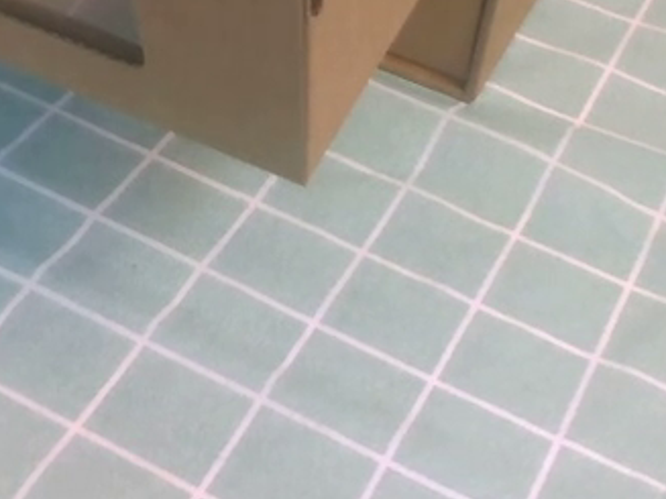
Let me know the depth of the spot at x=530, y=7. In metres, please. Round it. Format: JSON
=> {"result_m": 0.58}
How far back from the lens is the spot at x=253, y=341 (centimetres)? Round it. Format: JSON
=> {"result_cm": 44}
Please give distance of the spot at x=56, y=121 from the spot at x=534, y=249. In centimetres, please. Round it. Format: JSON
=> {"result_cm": 20}
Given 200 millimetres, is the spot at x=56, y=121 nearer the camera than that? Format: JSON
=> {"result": false}
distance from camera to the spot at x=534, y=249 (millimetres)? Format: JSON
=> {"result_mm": 485}
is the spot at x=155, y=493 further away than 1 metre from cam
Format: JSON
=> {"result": false}
